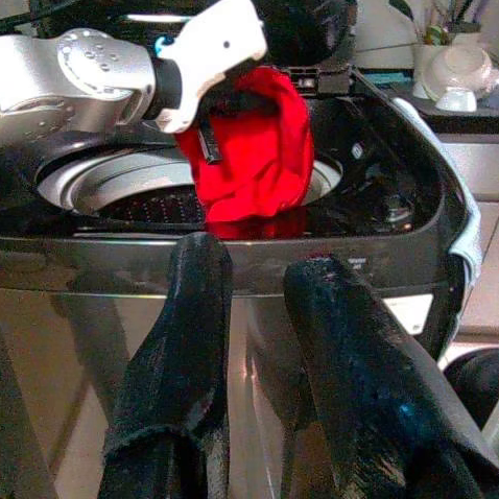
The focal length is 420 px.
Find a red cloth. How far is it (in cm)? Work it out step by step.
Pixel: (262, 174)
Edge pixels: (191, 168), (308, 126)
Apparent size = sqrt((308 - 191)^2 + (168 - 126)^2) = 124 px
Actual size ≈ 11.6 cm
Distance = focal length * actual size / apparent size = 420 * 11.6 / 124 = 39.3 cm
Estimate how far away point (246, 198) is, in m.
0.406
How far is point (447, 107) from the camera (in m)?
1.220
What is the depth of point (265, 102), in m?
0.388
